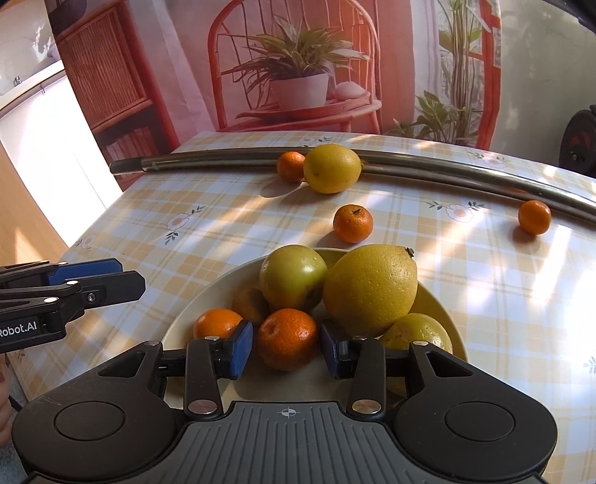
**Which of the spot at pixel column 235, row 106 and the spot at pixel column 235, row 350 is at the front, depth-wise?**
the spot at pixel column 235, row 350

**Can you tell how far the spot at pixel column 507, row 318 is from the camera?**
159 millimeters

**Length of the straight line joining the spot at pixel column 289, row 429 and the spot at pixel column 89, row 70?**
729 millimeters

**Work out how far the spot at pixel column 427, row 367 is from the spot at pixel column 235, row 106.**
659 millimeters

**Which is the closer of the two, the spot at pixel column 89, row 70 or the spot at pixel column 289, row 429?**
the spot at pixel column 289, row 429

